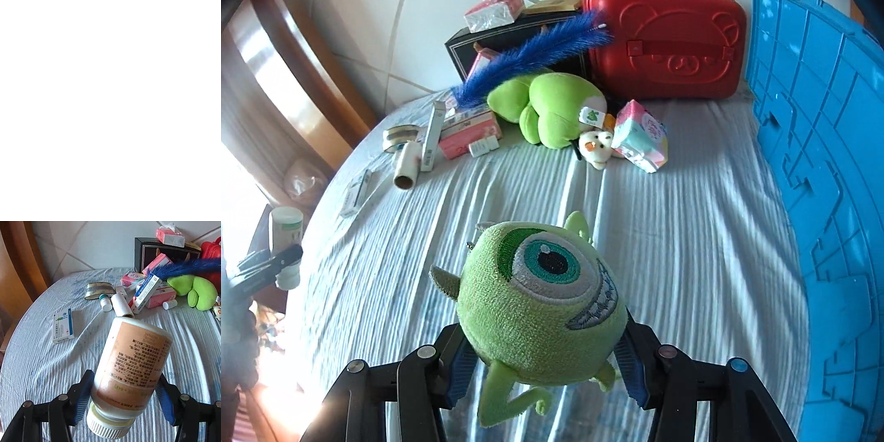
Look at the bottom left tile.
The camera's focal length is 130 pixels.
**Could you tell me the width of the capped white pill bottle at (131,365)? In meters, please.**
Somewhere near 0.046 m.

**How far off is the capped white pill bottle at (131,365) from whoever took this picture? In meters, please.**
It's roughly 0.081 m from the lens.

